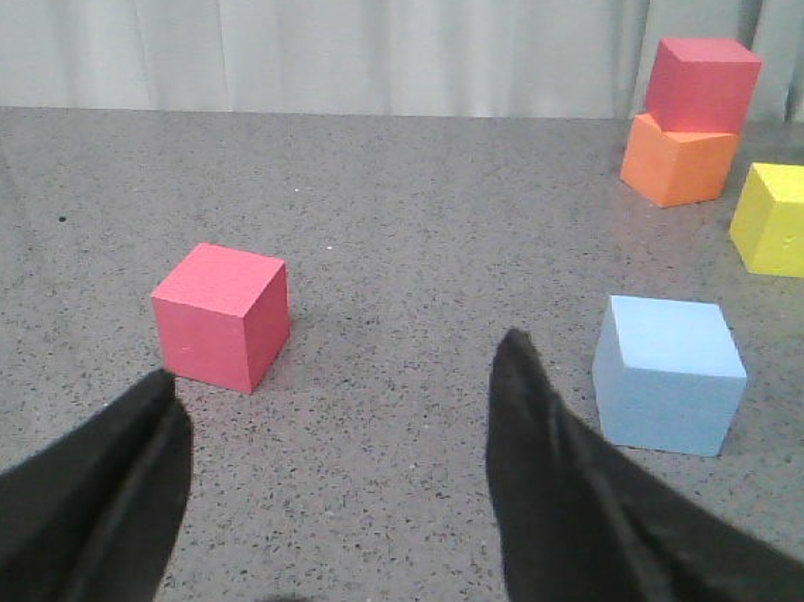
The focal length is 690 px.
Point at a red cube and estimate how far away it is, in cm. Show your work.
Pixel: (221, 305)
Edge pixels: (206, 380), (234, 250)
Size in the image = sqrt((234 - 206)**2 + (380 - 250)**2) = 133 px
Real size ~ 8.2 cm
Distance = focal length * real size / size in the image = 690 * 8.2 / 133 = 42.5 cm
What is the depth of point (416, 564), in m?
0.327
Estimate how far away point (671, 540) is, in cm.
7.0
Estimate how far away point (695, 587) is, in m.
0.066
